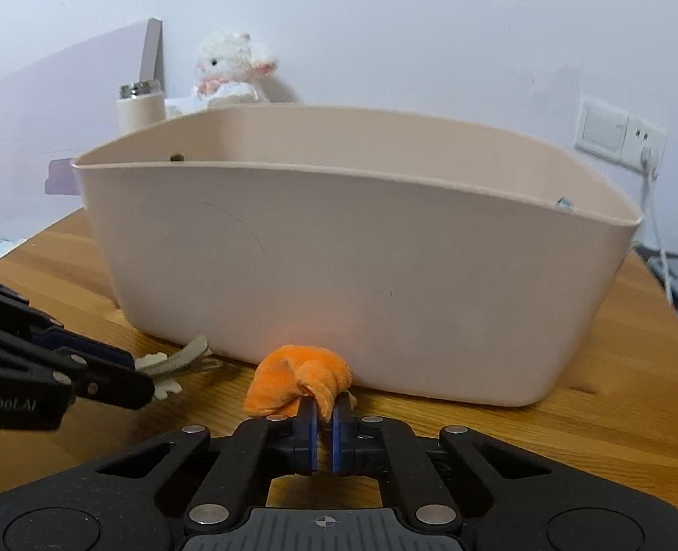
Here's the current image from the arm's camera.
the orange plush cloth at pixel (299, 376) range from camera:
0.129 metres
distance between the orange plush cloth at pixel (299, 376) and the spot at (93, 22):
0.980 metres
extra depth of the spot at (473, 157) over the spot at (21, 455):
0.156 metres
